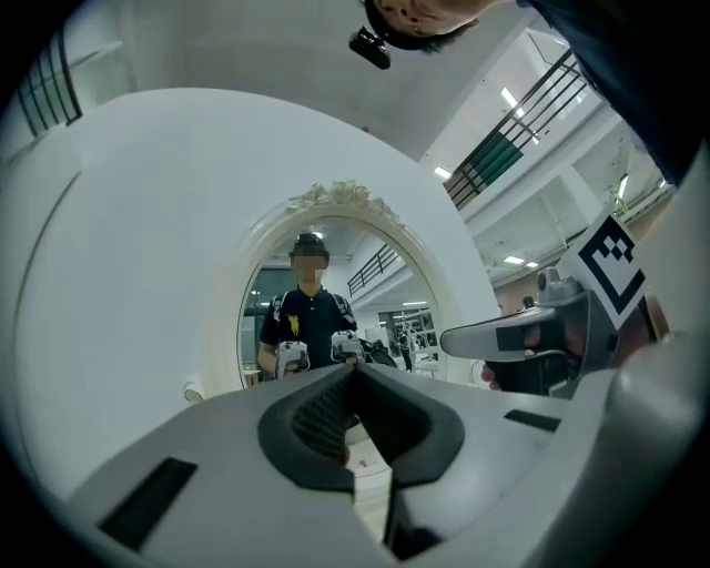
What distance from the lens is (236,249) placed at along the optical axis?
0.314 m

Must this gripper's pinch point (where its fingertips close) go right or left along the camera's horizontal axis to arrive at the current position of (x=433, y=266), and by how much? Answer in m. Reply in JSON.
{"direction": "right", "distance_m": 0.212}

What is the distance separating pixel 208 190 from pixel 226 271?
0.997 ft

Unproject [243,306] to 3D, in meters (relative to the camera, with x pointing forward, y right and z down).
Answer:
(0.262, -0.191, 0.047)

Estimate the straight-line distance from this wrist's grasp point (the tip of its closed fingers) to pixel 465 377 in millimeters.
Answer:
402

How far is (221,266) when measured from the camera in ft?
0.939

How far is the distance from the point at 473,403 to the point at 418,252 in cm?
43.1

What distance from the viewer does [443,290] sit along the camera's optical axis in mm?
416

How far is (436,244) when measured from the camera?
0.575 m

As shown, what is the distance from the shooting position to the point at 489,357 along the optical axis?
0.316 ft

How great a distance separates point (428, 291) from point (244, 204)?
54.6 cm

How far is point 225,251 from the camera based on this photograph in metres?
0.306

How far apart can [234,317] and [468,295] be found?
0.668 metres

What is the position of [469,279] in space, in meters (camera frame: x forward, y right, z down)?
(0.575, 0.457, -0.005)

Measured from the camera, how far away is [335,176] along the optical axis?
0.550 meters

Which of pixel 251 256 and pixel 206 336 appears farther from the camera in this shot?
pixel 251 256

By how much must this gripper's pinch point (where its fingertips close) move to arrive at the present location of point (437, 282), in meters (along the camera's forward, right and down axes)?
(0.310, 0.220, -0.048)

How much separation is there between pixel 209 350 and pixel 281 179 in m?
0.500

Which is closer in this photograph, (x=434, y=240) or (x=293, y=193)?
(x=293, y=193)

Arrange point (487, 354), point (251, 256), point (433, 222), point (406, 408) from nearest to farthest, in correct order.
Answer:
point (406, 408) → point (487, 354) → point (251, 256) → point (433, 222)

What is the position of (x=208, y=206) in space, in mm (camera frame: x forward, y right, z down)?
(336, -378, -192)

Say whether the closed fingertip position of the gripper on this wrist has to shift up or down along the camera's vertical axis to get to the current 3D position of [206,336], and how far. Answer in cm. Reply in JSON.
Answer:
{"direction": "down", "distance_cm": 4.1}

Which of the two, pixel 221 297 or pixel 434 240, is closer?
pixel 221 297

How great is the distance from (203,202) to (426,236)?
28.02 inches

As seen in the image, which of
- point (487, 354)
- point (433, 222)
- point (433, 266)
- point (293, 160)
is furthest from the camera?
point (433, 222)

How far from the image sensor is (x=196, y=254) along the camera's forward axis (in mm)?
281

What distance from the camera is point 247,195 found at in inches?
15.38
